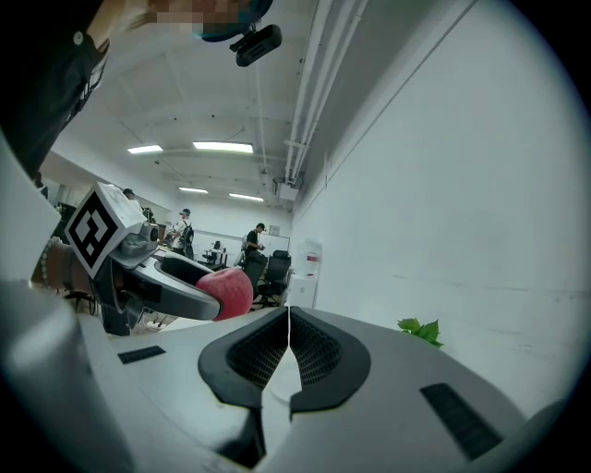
- Which sits further from the lens, the apple at pixel column 227, row 292 or point column 355, row 187?
- point column 355, row 187
- What's the z-distance of point column 324, row 309 from the camera (metres)?
- Roughly 1.26 meters from the viewpoint.
- Check whether the distance from the camera to point column 300, row 114 exceeds 2.3 meters.
- no
- What is the distance between the camera and point column 192, row 147 (metres)?
- About 2.86 meters from the camera.
- Between point column 343, row 206 and point column 284, row 192, which is nearer the lens?
- Point column 343, row 206 is closest.
- what depth is point column 180, row 248 at
(Unit: metres)
- The depth is 2.79 meters.
- Tell me how far it is between point column 324, row 309 and point column 192, row 147. (Unit: metres)
- About 4.64 meters apart.
